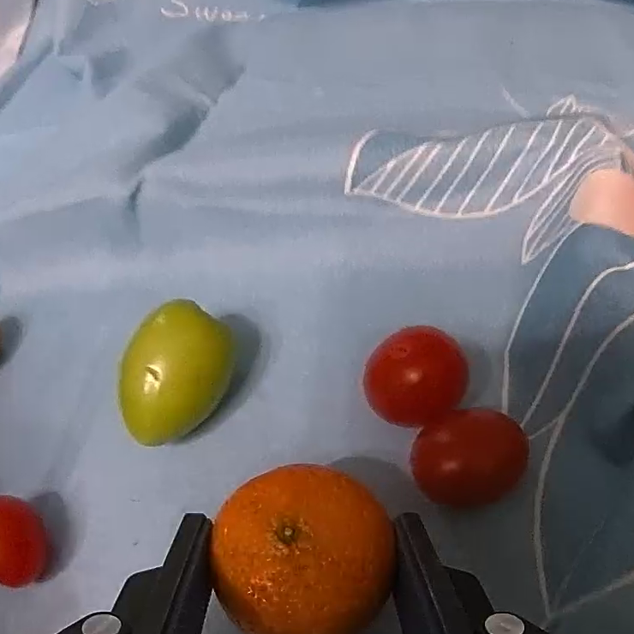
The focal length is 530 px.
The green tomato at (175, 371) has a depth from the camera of 0.146 metres.
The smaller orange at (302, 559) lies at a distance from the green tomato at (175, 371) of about 0.071 metres.
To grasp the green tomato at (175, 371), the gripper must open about 0.033 metres.
